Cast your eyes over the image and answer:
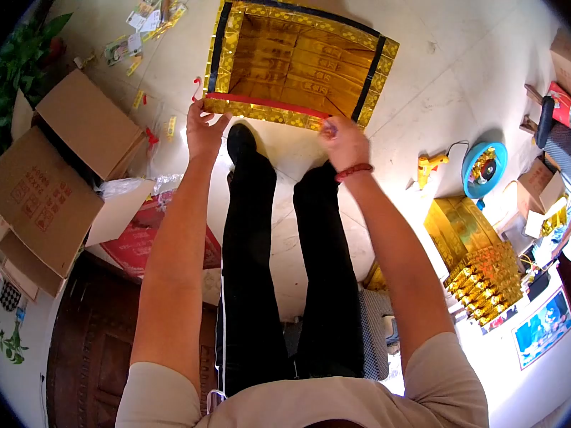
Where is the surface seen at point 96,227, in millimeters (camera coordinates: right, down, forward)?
(-668, 43, 557)

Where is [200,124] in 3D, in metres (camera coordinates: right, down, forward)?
(-0.152, -0.161, 0.349)

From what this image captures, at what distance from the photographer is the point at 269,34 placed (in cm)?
48.5

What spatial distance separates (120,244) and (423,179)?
1.754m

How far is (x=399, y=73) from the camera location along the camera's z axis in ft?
1.932

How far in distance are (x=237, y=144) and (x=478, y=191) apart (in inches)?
48.63

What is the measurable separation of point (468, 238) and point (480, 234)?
8.8 centimetres

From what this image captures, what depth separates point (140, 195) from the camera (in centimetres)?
62.6

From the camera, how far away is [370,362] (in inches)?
18.04

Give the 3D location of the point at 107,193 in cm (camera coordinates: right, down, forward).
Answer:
(-53.3, -6.5, 49.3)

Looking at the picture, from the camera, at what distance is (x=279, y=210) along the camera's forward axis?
0.986 m

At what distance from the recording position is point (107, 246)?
1113 millimetres

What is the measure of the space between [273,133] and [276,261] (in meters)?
0.744

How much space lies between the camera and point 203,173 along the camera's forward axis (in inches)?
13.02

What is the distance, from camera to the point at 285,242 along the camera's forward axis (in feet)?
3.618

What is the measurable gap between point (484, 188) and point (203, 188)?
4.407 feet

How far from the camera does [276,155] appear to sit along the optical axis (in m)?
0.788
